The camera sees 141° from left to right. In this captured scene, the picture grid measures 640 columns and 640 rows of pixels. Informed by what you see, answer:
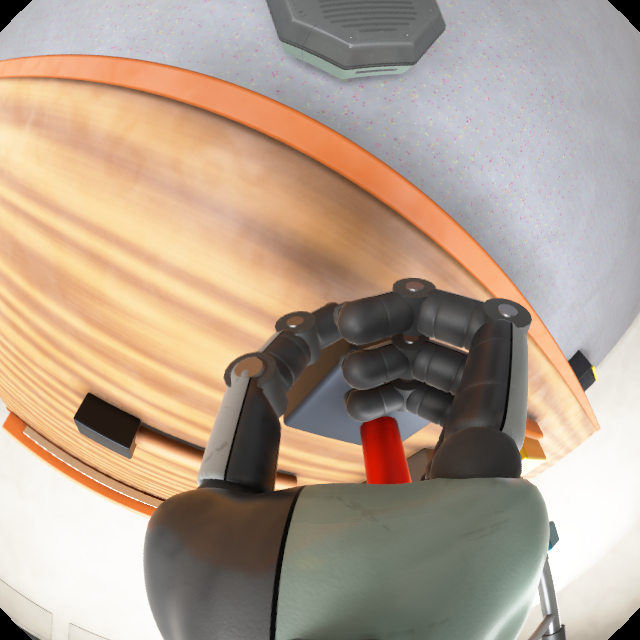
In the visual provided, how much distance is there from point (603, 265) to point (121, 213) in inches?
92.64

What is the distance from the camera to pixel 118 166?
0.111 metres

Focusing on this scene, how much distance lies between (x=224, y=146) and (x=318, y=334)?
116mm

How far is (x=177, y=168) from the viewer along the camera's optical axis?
0.392 feet

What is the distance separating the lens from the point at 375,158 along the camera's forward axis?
0.119 m

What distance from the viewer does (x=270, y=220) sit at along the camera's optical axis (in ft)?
0.471

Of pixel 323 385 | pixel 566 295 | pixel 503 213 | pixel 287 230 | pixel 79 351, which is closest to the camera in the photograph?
pixel 287 230

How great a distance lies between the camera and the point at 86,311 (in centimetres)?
17.4

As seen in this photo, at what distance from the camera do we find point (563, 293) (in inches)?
45.45

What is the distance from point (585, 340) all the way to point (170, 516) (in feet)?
9.079

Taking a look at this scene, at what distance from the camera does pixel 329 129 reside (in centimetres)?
11.0

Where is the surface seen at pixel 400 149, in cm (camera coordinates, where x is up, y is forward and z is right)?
(63.4, 78.8, 29.9)

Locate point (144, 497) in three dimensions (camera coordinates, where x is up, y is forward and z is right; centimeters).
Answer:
(-53.5, 52.4, -52.9)

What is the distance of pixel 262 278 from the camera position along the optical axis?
0.166 meters

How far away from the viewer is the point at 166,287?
0.166m

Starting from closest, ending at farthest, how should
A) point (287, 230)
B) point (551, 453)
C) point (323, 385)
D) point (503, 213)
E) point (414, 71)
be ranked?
point (287, 230) < point (323, 385) < point (551, 453) < point (414, 71) < point (503, 213)

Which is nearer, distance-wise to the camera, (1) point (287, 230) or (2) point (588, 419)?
(1) point (287, 230)

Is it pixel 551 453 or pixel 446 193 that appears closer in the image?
pixel 551 453

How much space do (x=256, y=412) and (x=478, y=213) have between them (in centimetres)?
120.9

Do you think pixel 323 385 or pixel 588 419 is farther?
pixel 588 419

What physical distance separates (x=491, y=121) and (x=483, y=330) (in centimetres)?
121.1

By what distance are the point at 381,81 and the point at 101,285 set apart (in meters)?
1.030

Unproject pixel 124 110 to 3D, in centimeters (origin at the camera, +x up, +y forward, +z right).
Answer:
(13.1, 9.0, -12.2)
